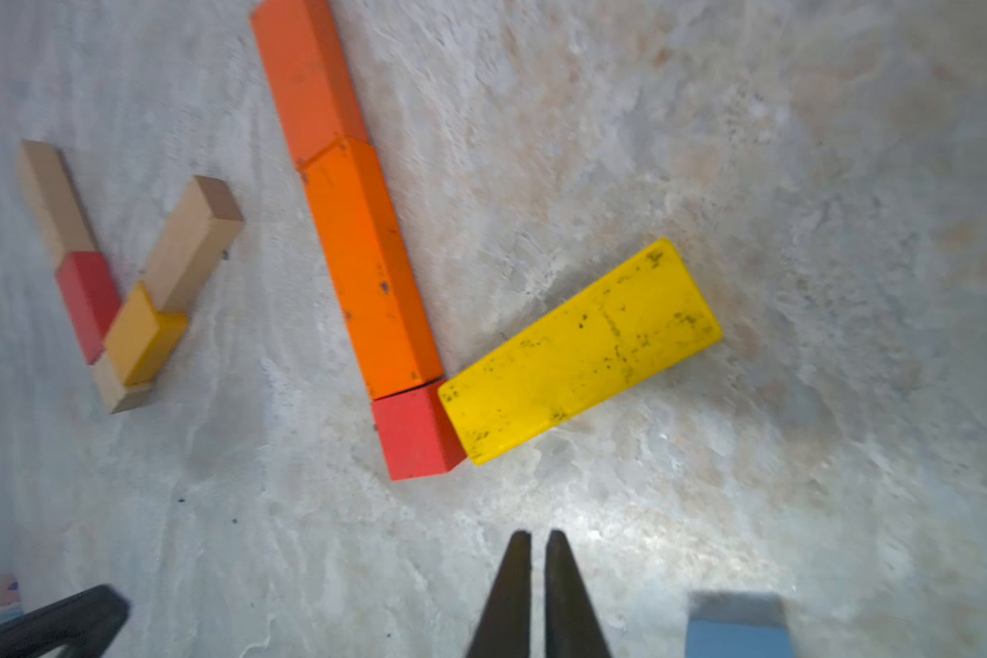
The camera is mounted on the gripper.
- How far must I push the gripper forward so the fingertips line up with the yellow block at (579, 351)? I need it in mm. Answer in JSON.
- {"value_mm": 43}
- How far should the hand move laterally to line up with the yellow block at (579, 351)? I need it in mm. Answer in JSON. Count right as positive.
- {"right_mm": 10}
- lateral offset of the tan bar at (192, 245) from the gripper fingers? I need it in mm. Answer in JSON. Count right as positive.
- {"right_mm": -170}
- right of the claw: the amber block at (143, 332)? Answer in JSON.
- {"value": false}
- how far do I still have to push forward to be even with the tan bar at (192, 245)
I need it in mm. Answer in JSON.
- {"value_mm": 125}
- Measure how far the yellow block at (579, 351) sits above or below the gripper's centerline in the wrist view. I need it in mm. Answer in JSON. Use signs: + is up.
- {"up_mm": 27}
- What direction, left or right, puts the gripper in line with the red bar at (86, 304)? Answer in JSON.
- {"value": "left"}
